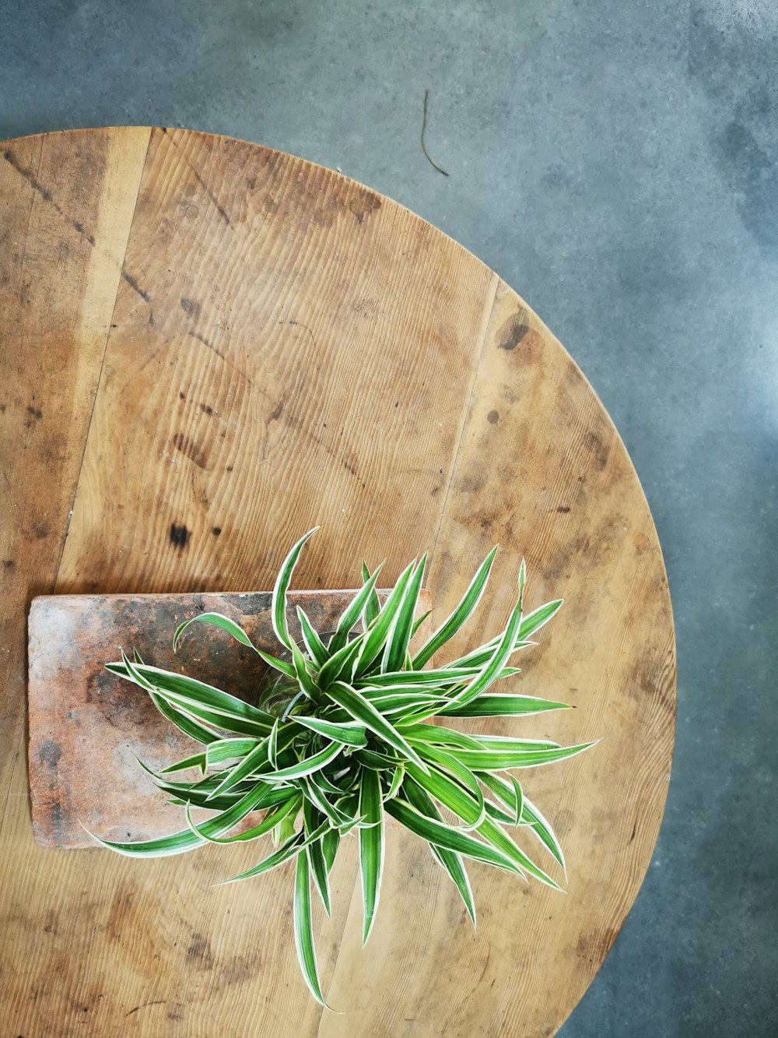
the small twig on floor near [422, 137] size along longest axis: 11 cm
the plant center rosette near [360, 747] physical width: 36 cm
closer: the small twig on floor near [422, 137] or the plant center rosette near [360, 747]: the plant center rosette
